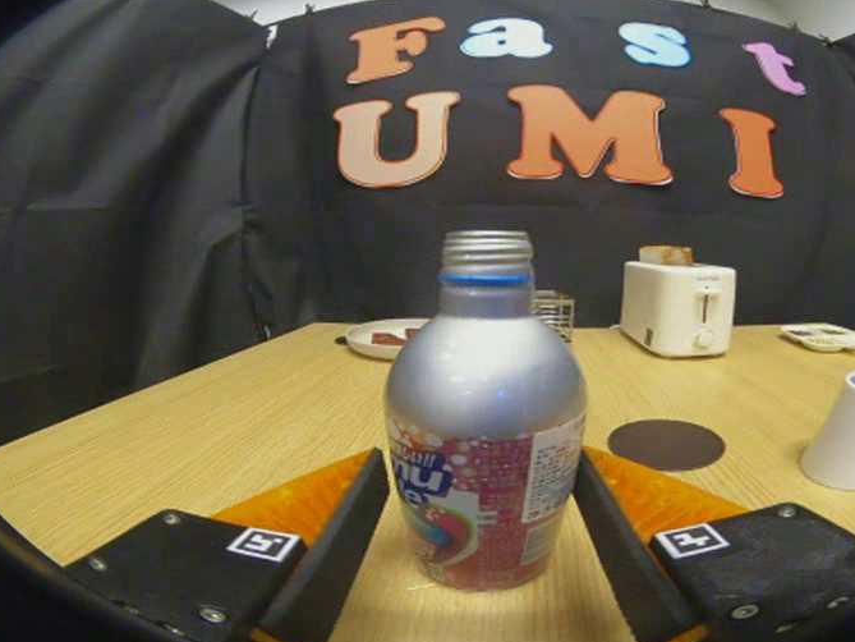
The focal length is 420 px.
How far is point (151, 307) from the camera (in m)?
0.711
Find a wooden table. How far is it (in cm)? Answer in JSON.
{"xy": [212, 422], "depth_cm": 33.9}
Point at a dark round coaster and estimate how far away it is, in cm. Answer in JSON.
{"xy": [666, 445], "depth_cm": 28.8}
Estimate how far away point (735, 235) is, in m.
0.734
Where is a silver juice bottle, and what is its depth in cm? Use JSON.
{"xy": [483, 435], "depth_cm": 11.5}
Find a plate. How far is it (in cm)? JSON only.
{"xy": [367, 344], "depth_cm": 56.1}
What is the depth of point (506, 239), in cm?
12.6
